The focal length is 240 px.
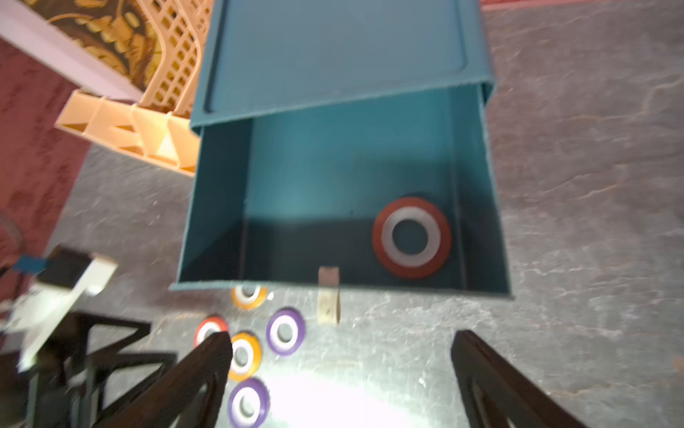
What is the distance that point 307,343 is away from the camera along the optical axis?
1.058 ft

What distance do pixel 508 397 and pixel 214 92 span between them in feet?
0.67

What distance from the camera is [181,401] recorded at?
70 mm

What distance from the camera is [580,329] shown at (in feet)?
0.86

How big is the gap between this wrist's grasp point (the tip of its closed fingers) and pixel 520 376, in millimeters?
58

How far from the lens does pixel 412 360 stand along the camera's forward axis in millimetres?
290

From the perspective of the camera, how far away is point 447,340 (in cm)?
28.7

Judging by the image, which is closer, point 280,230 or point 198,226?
point 198,226

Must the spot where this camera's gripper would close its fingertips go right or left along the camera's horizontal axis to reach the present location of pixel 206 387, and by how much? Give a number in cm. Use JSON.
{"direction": "left", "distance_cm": 4.7}

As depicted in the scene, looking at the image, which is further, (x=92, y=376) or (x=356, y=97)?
(x=92, y=376)

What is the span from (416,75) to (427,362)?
0.29 metres

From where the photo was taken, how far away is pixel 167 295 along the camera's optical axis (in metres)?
0.39

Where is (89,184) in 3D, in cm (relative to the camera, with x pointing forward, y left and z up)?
(50.1, 51.9, 4.9)

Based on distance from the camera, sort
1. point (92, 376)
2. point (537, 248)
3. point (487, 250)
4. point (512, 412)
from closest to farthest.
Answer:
point (512, 412) → point (487, 250) → point (92, 376) → point (537, 248)

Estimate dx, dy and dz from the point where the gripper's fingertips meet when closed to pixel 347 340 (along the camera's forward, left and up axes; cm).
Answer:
(21.7, -1.3, -10.9)

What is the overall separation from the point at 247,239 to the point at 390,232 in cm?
12.2

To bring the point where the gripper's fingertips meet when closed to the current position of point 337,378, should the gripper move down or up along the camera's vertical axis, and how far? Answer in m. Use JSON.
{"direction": "down", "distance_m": 0.149}

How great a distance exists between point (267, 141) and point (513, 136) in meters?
0.33

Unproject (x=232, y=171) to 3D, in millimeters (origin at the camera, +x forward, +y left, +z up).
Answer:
(199, 87, 30)

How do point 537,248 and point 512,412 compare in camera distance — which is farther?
point 537,248

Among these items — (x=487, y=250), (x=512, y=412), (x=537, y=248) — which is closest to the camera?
(x=512, y=412)

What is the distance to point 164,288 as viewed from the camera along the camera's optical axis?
1.296 feet

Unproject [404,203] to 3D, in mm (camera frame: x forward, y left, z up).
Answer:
(180, -50, 4)

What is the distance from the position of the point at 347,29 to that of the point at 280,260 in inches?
6.40

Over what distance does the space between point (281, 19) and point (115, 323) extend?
367 millimetres

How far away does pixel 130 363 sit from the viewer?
0.733 feet

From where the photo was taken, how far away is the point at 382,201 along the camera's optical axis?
190 mm
